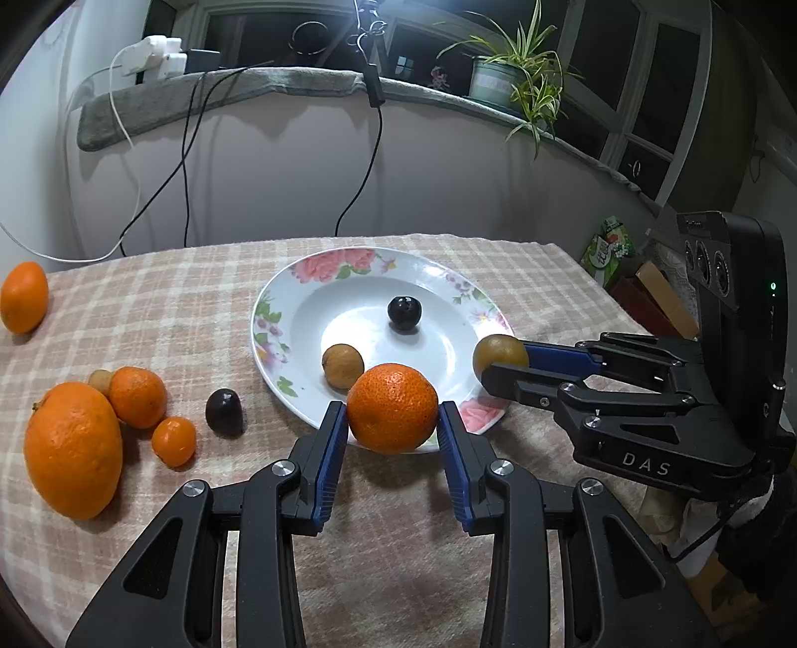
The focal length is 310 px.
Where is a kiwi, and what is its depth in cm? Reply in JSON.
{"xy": [499, 353], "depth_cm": 16.0}
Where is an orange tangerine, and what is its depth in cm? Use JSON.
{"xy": [392, 407], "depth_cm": 10.7}
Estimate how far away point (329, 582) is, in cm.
10.4
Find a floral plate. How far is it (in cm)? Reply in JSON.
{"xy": [279, 304], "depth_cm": 19.5}
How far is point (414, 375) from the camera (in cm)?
11.9
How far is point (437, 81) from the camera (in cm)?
86.5
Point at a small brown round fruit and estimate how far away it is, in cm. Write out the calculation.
Position in the image: (342, 366)
Edges: (326, 380), (356, 350)
Span in pixels = sqrt((356 - 326)^2 + (380 - 350)^2) = 42 px
Actual span: about 2.5 cm
Depth = focal length * actual span / span in pixels = 310 * 2.5 / 42 = 18.5 cm
